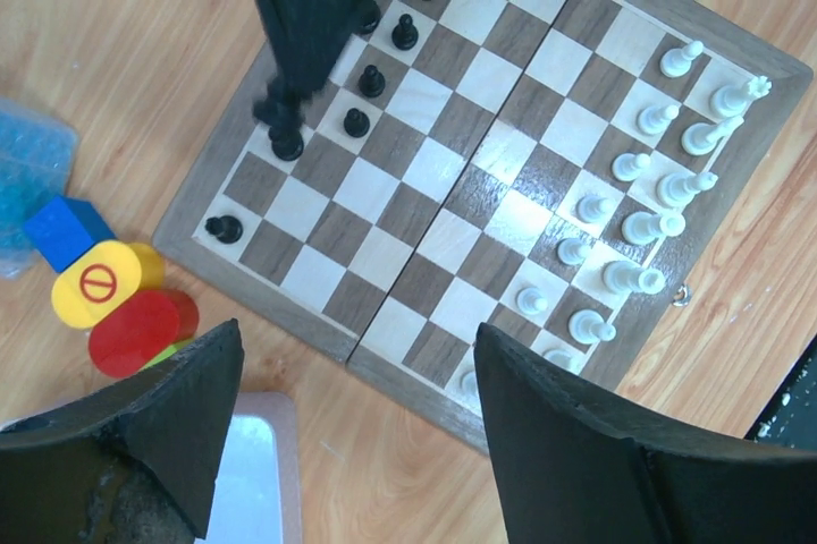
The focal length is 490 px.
What advance is still needed to bring the fingertips level with the board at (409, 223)? Give it in inches. Reply in plain English.
Around 5.0 inches to go.

How much further along its pointing direction must the tool tip go to reach the level of the red block? Give it in inches. Reply in plain English.
3.4 inches forward.

gripper to the red block: go left or go right? Reply in plain English.
I'm going with left.

Side offset from my fingertips to the board? Give it in inches. Reply in plain English.
Close to 1.1 inches to the right.

